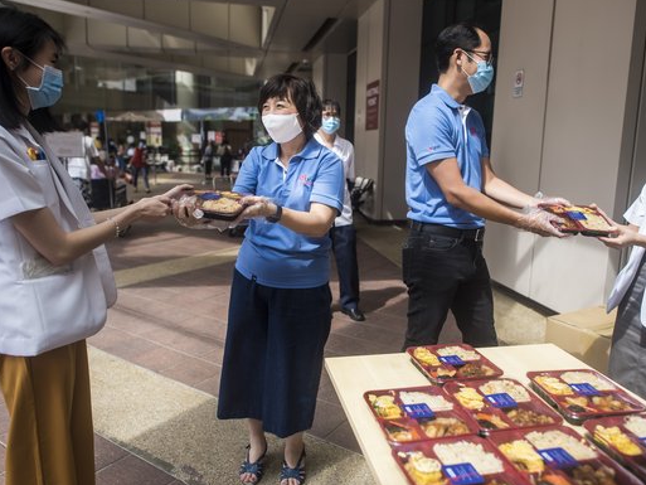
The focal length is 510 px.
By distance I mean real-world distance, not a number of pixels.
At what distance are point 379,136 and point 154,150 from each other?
16169 mm

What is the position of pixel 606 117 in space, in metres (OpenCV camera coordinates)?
(2.03, -0.89, 3.58)

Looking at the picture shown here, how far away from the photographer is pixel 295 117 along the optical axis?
197 cm

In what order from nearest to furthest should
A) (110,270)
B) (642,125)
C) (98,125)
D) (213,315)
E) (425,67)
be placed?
(110,270) → (642,125) → (213,315) → (425,67) → (98,125)

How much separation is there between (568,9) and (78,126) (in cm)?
749

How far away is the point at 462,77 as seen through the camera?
221 cm

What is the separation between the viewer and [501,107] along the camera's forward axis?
4915mm

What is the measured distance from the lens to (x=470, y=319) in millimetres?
2283

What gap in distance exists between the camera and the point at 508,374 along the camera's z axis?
1610 millimetres

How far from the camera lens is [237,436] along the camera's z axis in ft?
8.48

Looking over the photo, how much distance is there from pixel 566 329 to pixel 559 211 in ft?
4.80

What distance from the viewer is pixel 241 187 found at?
2.07 meters

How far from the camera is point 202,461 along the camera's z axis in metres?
2.38

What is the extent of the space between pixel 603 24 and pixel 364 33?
6.40 metres

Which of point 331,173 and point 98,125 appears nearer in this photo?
point 331,173

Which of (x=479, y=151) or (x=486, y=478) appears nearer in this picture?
(x=486, y=478)

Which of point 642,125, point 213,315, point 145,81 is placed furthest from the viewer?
point 145,81

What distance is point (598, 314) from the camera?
3.31 metres

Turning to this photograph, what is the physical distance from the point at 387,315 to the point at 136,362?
2.09m

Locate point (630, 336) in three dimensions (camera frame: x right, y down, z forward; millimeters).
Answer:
(1383, 425, 2258)

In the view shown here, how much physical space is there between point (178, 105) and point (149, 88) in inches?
61.3

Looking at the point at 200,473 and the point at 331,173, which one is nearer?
the point at 331,173

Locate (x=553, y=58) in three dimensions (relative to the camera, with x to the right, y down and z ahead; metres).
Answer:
(1.90, -1.51, 4.12)
